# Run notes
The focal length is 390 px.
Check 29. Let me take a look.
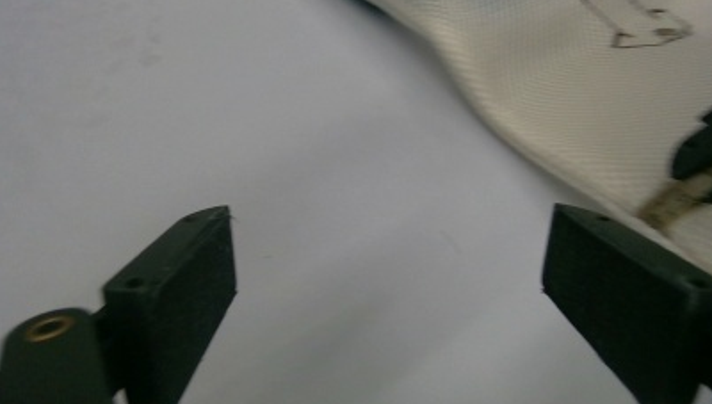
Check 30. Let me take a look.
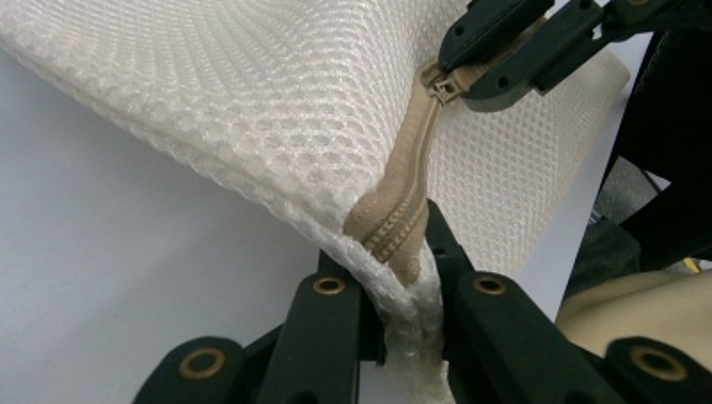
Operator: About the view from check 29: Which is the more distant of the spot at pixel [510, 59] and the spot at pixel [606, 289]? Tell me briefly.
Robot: Looks like the spot at pixel [510, 59].
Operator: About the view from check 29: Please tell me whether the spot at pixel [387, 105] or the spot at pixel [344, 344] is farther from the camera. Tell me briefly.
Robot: the spot at pixel [387, 105]
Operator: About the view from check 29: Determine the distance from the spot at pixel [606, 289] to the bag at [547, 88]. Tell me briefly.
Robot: Looks like 0.174m.
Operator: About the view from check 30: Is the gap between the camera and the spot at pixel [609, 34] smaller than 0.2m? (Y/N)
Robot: Y
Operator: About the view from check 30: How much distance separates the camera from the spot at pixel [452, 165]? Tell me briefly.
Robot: I'd estimate 0.145m.
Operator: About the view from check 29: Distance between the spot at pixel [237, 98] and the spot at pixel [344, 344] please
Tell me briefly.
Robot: I'd say 0.148m.
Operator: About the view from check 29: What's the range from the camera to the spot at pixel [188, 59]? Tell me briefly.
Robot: It's roughly 0.237m from the lens.
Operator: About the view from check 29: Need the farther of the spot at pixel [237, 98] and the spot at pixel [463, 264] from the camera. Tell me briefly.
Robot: The spot at pixel [237, 98] is deeper.
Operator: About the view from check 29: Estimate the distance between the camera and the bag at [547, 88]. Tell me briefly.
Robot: It's about 0.219m away.
